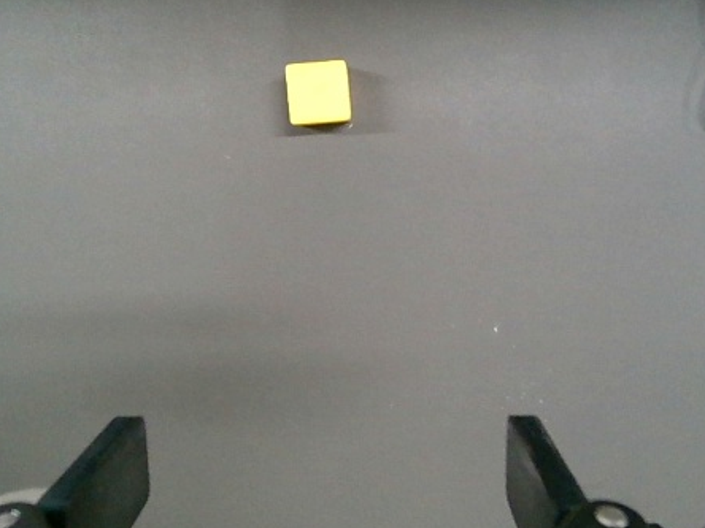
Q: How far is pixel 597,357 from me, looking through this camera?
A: 59.2cm
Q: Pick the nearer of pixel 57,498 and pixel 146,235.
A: pixel 57,498
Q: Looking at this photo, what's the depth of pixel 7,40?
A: 54.5cm
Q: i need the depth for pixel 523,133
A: 55.2cm
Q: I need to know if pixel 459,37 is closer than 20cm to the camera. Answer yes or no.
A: no
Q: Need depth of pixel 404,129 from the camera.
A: 55.3cm
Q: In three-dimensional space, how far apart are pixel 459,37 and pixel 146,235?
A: 34.1cm
